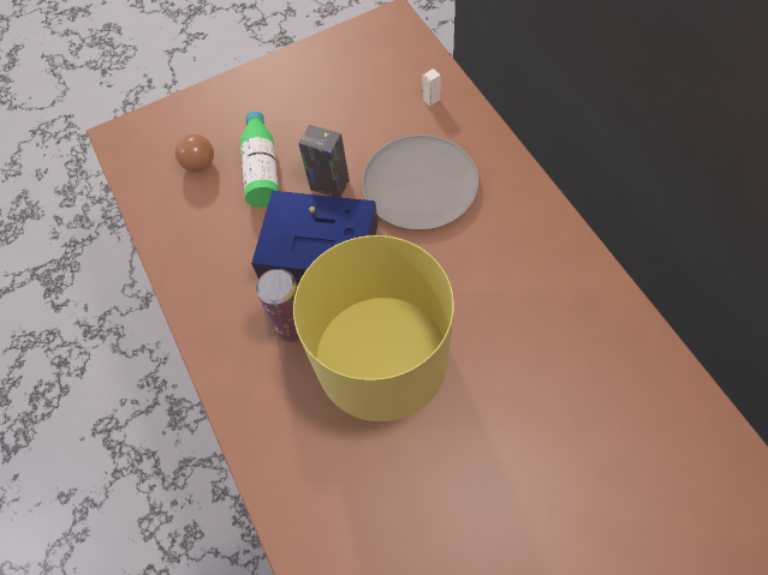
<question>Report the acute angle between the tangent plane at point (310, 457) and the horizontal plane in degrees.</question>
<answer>0</answer>
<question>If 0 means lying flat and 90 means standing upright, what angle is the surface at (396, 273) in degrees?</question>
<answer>89</answer>
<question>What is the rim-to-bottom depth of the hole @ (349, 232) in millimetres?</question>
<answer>5</answer>
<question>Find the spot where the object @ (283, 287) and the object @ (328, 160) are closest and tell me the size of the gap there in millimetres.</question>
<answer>207</answer>
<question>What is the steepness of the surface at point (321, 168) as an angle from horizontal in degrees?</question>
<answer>90</answer>
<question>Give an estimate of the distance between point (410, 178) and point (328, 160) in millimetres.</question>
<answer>158</answer>
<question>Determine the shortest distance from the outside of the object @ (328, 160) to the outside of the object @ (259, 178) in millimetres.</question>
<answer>48</answer>
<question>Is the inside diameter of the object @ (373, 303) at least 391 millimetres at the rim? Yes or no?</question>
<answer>No</answer>
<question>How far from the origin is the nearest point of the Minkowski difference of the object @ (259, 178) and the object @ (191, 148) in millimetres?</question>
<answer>46</answer>
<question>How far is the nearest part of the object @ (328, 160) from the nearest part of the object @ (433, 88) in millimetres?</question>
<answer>204</answer>
